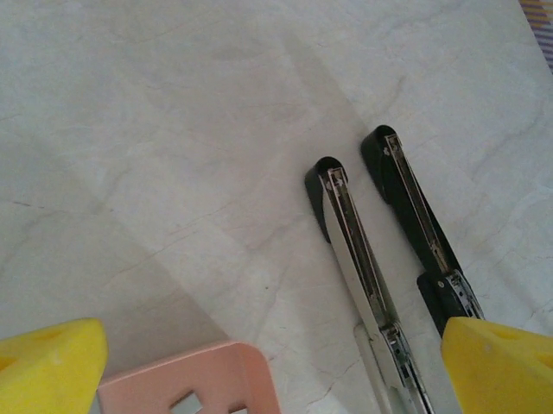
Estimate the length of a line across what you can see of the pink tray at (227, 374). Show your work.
Real size ≈ 10.0 cm
Opposite edges: (110, 377), (270, 377)
Size in the image = 270 - 110 = 160 px
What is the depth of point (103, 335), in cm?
9.4
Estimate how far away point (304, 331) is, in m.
0.26
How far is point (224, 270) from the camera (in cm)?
25.2
